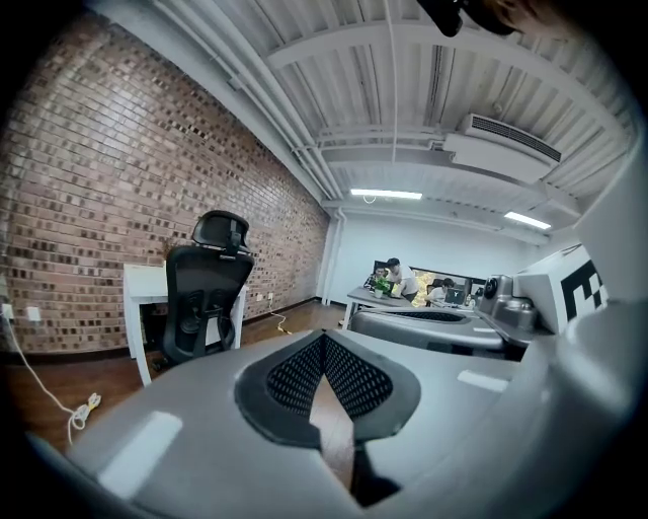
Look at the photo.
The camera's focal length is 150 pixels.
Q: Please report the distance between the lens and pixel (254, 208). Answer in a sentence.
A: As far as I can tell, pixel (254, 208) is 1.69 metres from the camera.
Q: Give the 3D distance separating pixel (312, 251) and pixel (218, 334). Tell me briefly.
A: Straight-line distance, pixel (312, 251) to pixel (218, 334): 2.75 metres.
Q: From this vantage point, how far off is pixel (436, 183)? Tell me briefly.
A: Measured from the camera, pixel (436, 183) is 2.33 metres away.
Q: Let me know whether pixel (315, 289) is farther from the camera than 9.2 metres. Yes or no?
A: no
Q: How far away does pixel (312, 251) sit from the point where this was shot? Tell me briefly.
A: The depth at pixel (312, 251) is 3.39 metres.
